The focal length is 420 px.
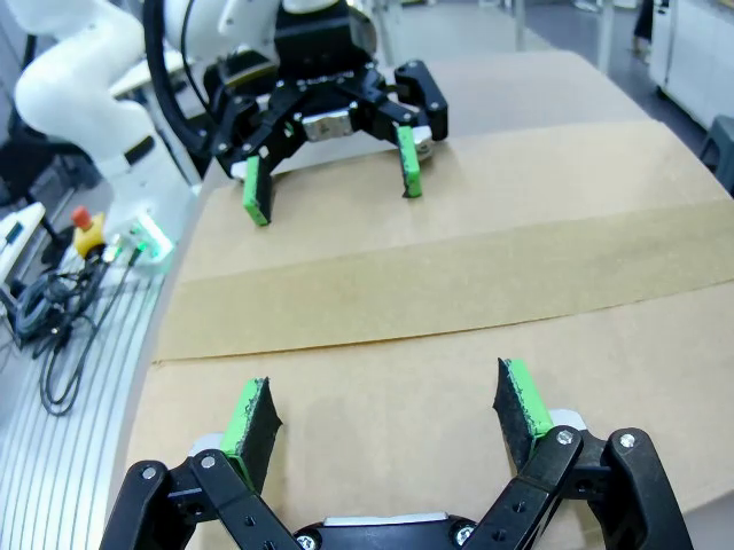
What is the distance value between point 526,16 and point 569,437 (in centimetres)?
404.6

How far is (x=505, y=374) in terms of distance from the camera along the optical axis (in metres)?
0.125

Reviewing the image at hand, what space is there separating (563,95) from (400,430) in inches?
21.33

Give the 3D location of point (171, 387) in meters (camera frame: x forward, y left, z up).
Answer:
(0.168, 0.087, -0.046)

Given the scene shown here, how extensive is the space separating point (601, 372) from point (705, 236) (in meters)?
0.116

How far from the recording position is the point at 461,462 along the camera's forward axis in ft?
0.417

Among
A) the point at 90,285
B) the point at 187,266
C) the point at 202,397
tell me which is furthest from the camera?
the point at 90,285

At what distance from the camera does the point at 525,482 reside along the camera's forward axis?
80mm

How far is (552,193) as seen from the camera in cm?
21.2

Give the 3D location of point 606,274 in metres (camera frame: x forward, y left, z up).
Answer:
(0.164, -0.105, 0.005)

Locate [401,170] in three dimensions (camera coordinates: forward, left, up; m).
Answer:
(0.251, -0.021, 0.071)

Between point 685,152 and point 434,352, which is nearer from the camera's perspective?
point 434,352

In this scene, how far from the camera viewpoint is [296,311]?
196 millimetres

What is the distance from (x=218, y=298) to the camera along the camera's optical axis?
0.215 m

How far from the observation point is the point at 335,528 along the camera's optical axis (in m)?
0.081

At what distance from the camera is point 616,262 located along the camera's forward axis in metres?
0.166

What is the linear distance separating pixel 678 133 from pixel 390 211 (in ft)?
7.591

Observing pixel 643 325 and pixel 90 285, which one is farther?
pixel 90 285

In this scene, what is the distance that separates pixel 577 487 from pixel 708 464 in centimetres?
6.7

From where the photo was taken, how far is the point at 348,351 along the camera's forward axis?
0.167 meters

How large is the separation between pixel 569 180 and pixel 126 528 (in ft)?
0.817

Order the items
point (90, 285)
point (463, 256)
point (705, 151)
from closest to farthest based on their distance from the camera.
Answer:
point (463, 256) → point (90, 285) → point (705, 151)

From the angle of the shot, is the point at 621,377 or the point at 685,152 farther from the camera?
the point at 685,152
